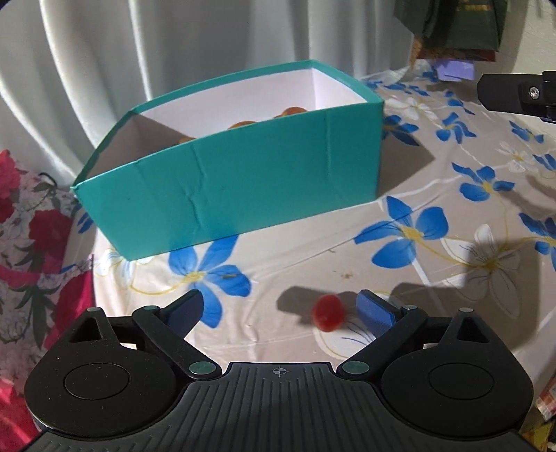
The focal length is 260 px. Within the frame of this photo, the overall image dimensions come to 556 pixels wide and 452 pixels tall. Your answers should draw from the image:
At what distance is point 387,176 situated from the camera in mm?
286

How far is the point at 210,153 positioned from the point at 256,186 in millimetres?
51

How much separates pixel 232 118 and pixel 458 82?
24.83 inches

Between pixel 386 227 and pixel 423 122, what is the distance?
27.1 cm

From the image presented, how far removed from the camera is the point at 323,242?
0.24 metres

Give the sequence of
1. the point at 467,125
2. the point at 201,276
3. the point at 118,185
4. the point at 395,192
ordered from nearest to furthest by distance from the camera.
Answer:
the point at 118,185, the point at 201,276, the point at 395,192, the point at 467,125

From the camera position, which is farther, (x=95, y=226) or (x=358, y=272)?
(x=95, y=226)

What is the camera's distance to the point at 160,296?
222 millimetres

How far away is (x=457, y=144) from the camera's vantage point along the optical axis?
12.43 inches

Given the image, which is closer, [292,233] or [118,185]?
[118,185]

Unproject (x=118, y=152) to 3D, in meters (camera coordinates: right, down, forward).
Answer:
(-0.206, -0.100, 0.280)

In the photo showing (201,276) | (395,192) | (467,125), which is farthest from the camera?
(467,125)

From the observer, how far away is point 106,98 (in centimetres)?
33.9

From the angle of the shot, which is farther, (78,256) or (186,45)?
(186,45)

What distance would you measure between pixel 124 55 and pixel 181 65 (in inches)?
4.35

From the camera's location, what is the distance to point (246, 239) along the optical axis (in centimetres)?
25.4

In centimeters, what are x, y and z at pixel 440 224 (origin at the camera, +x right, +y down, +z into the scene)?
(16.5, -0.6, 22.7)

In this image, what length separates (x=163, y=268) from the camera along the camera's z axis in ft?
0.80

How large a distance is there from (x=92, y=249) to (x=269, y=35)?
48.7 cm

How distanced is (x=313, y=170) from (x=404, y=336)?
6.75 inches

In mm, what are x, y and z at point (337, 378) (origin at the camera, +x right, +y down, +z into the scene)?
(15, 38, 58)

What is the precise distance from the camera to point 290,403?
4.9cm

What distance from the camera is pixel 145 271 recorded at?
0.804 feet
